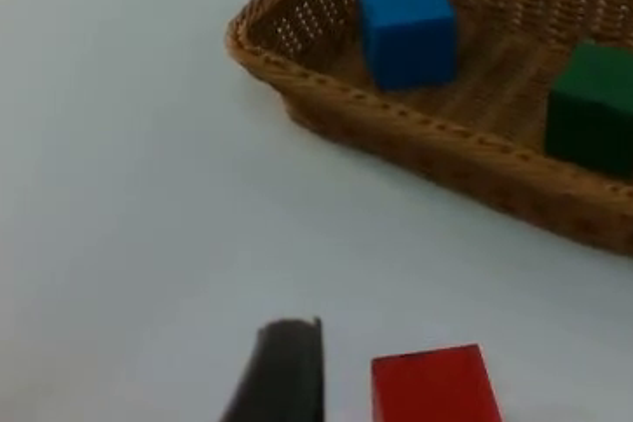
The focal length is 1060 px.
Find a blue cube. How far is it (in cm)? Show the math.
Pixel: (407, 13)
Edge pixels: (363, 36), (455, 26)
Apparent span = sqrt((455 - 363)^2 + (36 - 26)^2) = 93 px
True span: about 5.5 cm
Distance = focal length * true span / apparent span = 1060 * 5.5 / 93 = 62.7 cm
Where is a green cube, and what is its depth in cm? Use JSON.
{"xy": [604, 100], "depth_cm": 56.2}
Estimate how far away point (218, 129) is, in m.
0.659
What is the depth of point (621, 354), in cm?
51.6
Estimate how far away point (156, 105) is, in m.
0.680
